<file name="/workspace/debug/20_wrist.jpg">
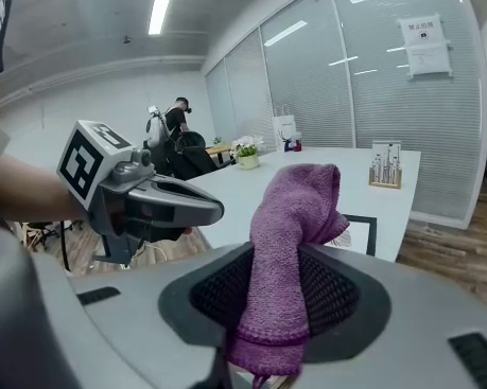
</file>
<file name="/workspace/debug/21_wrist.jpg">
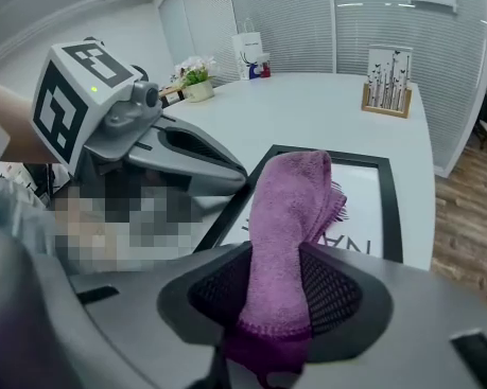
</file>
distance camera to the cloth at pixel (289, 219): 10.6 centimeters
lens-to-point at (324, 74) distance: 61.0 centimeters
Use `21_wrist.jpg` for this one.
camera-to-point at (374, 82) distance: 20.8 centimeters
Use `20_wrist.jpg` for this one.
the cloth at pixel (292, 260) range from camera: 9.8 centimeters
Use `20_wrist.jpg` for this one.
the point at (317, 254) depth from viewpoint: 8.7 centimeters
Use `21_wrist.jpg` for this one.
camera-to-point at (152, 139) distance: 13.1 centimeters
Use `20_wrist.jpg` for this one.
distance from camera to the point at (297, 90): 153.7 centimeters
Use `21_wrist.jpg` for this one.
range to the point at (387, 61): 16.4 centimeters
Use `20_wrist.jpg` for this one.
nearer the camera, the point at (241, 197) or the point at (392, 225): the point at (392, 225)
